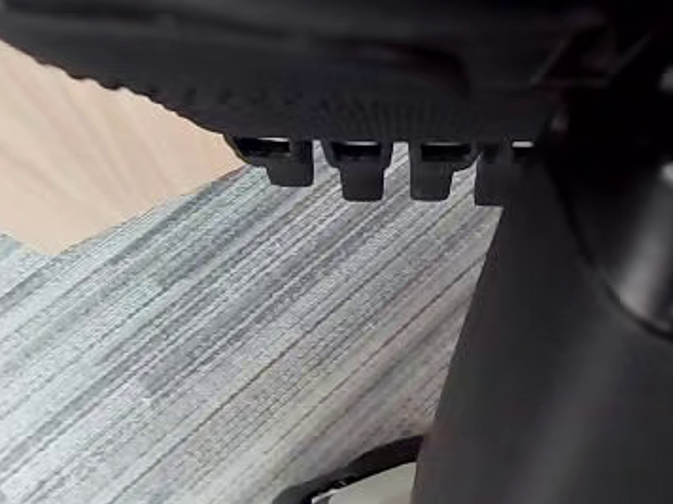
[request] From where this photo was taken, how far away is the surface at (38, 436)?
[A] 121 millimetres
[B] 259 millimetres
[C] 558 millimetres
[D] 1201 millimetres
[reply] [C]
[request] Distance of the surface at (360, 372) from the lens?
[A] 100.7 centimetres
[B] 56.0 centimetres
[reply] [B]
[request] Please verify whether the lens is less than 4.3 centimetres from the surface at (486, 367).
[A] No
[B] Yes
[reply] [A]
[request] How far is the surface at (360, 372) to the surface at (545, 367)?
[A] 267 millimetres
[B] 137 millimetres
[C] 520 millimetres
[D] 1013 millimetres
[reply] [C]
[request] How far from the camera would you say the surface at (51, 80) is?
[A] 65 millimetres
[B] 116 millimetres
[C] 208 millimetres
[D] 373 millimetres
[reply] [D]
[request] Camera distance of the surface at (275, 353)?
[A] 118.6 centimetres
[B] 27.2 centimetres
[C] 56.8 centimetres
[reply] [C]
